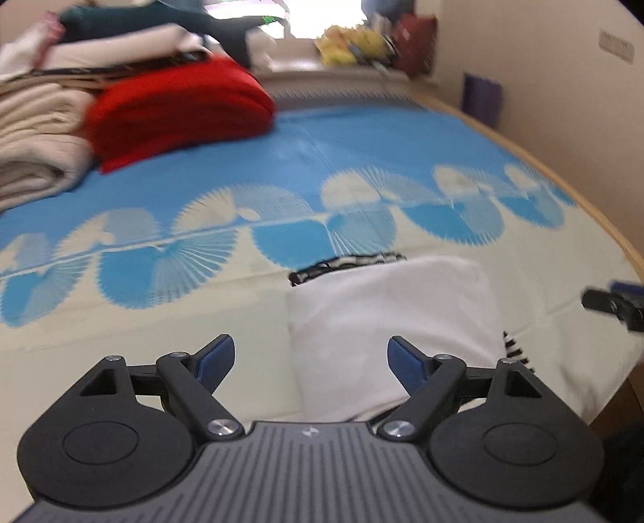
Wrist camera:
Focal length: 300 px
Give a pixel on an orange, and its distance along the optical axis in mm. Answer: I don't see any orange in this image.
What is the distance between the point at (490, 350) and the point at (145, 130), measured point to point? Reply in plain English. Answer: Close to 926 mm.
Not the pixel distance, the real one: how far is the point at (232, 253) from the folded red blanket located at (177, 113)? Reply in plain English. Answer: I'd say 524 mm.
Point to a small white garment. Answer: (387, 322)
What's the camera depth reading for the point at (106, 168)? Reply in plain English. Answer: About 706 mm from the camera.
